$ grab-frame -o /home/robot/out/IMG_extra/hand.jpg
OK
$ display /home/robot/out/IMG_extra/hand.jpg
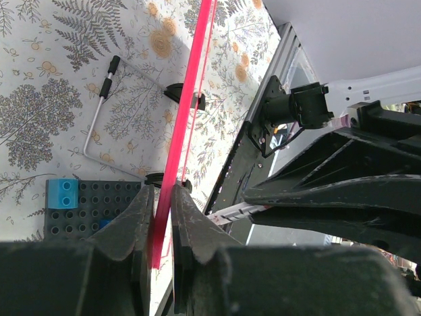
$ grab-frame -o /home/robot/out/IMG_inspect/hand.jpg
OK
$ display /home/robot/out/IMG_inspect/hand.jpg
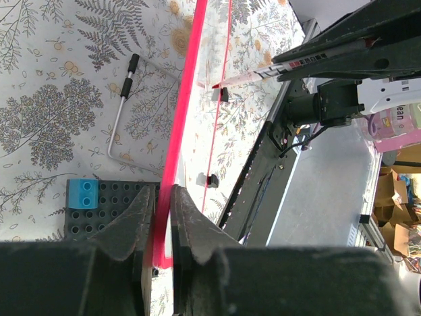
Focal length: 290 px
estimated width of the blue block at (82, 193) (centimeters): 3
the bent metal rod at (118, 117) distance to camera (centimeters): 38
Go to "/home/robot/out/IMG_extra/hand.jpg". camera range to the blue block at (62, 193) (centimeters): 31
